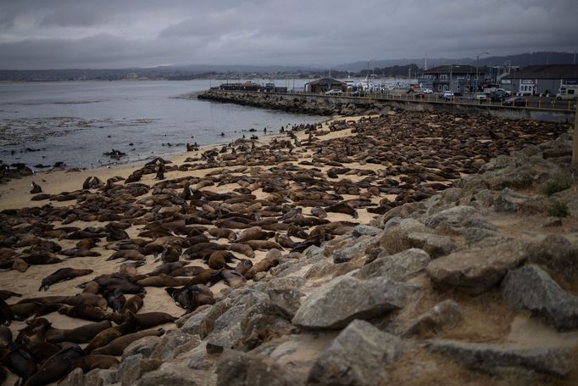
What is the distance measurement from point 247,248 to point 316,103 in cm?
6562

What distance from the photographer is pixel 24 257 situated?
1116 cm

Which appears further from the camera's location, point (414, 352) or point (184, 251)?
point (184, 251)

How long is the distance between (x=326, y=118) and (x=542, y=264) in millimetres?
59331

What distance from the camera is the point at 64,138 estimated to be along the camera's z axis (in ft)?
144

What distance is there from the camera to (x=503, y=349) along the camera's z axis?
135 inches

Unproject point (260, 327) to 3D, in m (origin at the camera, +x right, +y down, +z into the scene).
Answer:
(-0.30, 1.44, 4.73)

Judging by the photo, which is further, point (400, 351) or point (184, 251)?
point (184, 251)

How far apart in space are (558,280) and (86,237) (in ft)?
39.3

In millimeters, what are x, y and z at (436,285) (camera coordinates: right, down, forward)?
(1431, 899, 4312)

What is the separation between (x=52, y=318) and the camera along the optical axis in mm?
8242

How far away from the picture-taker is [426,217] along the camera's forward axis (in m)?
7.67

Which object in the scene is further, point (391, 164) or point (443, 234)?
point (391, 164)

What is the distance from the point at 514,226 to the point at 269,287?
3.43m

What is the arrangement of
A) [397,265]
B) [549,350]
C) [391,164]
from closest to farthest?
[549,350] → [397,265] → [391,164]

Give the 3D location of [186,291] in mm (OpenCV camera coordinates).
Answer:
(-2021, 1930, 8695)

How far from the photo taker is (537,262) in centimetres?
422

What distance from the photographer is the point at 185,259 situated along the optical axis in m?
10.6

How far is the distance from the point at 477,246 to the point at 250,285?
4.50 m

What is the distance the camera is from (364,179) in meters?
18.0

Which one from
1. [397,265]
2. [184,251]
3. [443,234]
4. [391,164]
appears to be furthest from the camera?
[391,164]

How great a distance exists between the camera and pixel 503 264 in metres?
4.14

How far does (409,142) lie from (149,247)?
20823 millimetres
